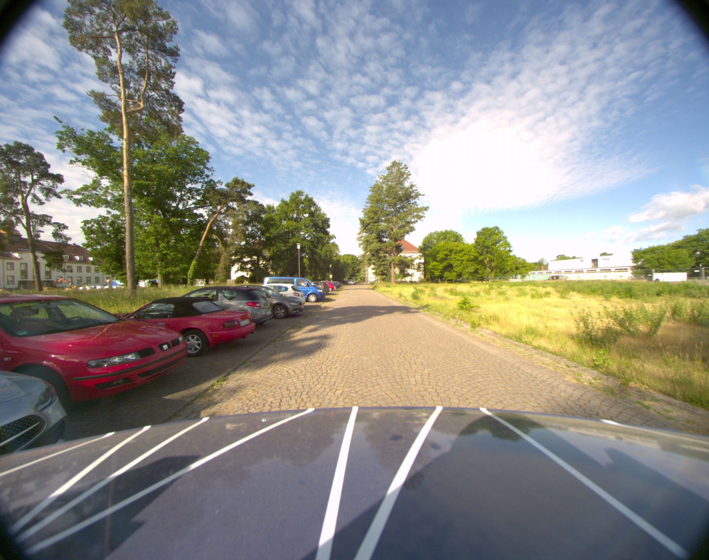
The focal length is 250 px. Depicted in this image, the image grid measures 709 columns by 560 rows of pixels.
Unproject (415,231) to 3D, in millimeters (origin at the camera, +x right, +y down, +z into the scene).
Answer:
(13615, -11626, 56503)

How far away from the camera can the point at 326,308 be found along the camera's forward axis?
51.9 feet

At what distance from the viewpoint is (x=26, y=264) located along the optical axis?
240ft

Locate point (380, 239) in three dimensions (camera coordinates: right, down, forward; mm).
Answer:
(5974, -10497, 59784)

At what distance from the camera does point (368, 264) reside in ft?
204

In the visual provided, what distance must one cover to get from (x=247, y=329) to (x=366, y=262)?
58418 mm

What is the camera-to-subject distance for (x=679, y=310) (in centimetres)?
691

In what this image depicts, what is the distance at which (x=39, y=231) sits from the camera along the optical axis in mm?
37205

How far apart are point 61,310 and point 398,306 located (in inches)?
552

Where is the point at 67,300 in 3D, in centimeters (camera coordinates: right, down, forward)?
(-1303, 79, 1126)

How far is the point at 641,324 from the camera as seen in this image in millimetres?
7059

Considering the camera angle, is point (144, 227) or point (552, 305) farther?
point (144, 227)

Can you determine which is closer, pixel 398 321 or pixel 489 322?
pixel 489 322

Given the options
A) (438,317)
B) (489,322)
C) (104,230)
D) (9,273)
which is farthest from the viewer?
(9,273)

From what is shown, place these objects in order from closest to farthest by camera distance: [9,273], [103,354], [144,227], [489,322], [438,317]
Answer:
[103,354], [489,322], [438,317], [144,227], [9,273]

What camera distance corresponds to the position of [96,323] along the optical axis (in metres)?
4.23

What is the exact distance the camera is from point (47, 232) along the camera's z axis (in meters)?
37.8

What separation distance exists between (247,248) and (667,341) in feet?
182

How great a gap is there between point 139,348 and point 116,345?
29cm

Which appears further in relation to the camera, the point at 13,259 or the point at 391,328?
the point at 13,259

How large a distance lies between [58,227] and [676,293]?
219 feet

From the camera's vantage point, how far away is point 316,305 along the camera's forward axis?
691 inches

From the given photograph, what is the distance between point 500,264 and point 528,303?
114 feet
